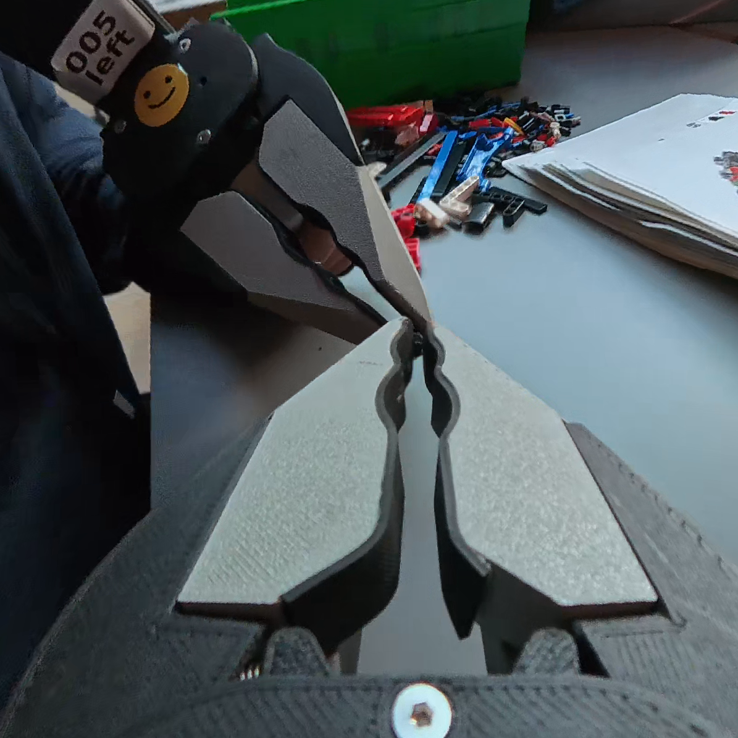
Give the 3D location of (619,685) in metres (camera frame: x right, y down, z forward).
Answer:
(0.027, 0.033, 0.049)

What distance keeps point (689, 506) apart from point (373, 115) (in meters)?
0.392

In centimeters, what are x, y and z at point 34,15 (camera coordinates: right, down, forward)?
(-10.1, -10.9, 16.7)

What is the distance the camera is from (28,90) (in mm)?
325

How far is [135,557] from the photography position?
0.073m

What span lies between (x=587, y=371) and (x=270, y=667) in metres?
0.203

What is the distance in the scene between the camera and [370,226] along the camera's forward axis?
16.6cm

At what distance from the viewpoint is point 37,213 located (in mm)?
244

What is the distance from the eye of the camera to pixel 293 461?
8.8 centimetres

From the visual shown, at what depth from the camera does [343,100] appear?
47.8cm

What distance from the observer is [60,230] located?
0.258 meters

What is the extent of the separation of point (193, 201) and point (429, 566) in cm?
16.2

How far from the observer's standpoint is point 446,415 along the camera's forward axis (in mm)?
104

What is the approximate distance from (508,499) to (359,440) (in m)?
0.029

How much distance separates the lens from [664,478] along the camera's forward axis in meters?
0.179

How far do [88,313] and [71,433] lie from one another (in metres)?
0.061

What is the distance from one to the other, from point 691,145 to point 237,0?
0.505 m

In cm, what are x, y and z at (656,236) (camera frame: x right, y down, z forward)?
(16.5, -7.5, 26.7)
